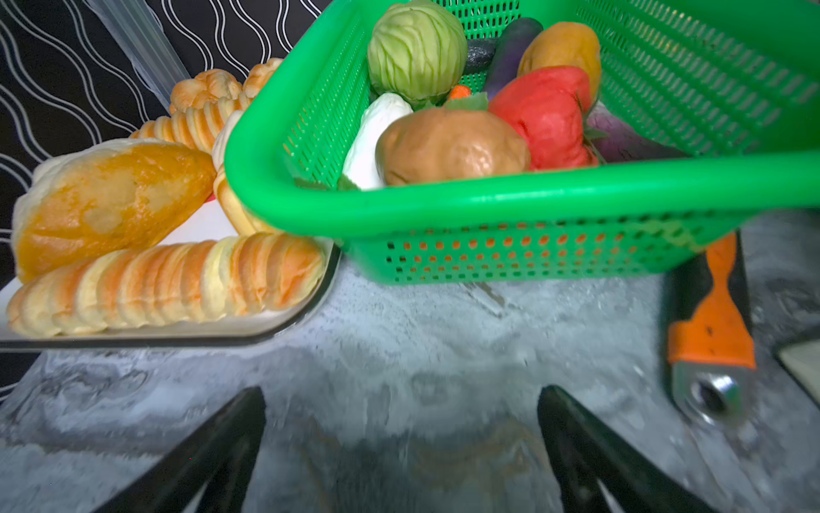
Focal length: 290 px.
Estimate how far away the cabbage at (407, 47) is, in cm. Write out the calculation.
Physical span ≈ 9.0 cm
Edges: (371, 33), (463, 71)
Span in pixels = √((463 − 371)² + (71 − 33)²) = 100 px
Distance from the camera = focal length × physical span / span in pixels = 290 × 9.0 / 100 = 26.1 cm
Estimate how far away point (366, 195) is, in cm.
9.3
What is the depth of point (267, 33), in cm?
36.7
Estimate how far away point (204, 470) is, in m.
0.064
